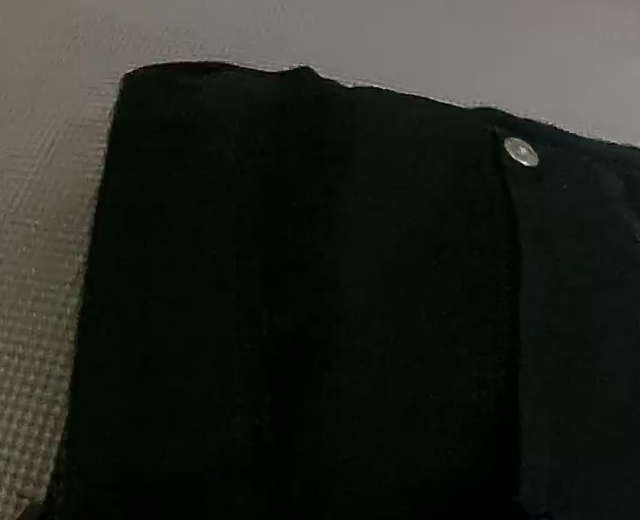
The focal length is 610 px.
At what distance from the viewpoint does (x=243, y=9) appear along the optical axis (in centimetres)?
24.3

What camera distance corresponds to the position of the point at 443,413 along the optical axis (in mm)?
109

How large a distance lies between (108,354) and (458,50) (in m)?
0.20

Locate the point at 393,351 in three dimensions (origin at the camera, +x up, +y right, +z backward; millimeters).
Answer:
(-17, 14, -114)

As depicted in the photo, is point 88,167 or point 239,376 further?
point 88,167

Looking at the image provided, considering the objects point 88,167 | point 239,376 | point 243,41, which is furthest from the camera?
point 243,41

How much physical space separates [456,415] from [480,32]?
209 millimetres

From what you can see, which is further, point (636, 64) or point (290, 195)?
point (636, 64)

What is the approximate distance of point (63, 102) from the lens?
0.648ft

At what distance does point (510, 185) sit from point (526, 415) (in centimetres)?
5.7

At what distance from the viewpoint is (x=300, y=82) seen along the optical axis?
0.15 metres

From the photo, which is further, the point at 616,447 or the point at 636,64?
the point at 636,64

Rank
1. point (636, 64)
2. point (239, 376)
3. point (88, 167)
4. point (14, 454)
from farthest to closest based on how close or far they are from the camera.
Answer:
point (636, 64) > point (88, 167) > point (14, 454) > point (239, 376)

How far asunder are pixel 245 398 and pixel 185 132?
0.06 meters

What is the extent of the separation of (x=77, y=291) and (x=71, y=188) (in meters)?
0.04

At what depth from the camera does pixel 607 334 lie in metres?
0.13

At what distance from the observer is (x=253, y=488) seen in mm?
97

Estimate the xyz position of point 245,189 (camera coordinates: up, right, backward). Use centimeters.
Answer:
(1.5, -1.6, -12.8)

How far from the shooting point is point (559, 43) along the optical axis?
0.27 metres

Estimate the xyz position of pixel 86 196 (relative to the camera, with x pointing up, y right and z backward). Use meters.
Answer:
(0.021, -0.070, -0.174)

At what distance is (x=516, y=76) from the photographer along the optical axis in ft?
0.80

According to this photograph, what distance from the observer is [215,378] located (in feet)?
0.35

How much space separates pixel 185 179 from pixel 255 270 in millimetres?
27
